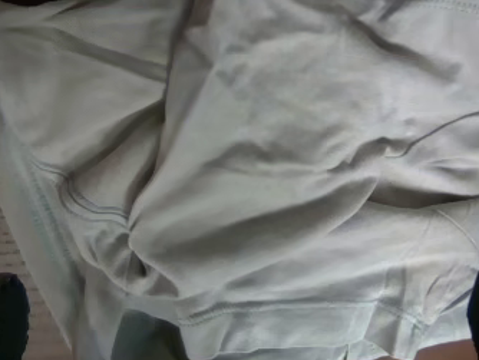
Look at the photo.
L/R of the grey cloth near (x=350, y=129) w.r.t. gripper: right
